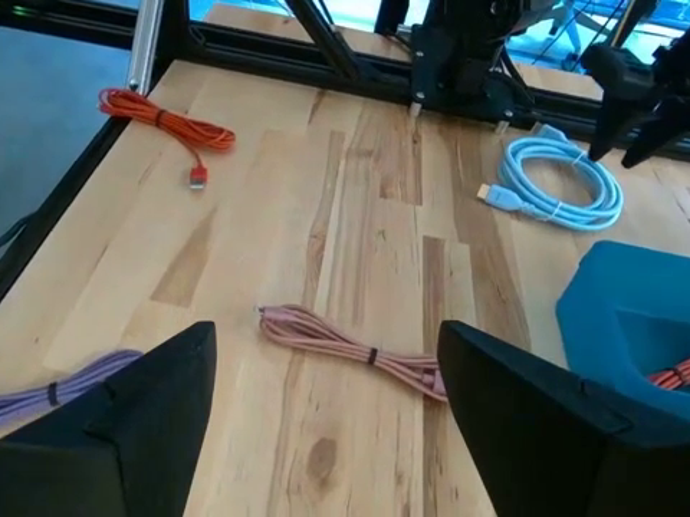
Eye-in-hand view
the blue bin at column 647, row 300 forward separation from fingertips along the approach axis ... 0.251 metres
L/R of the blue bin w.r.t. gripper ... Right
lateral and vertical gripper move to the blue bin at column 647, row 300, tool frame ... Right 0.284 metres, then down 0.110 metres
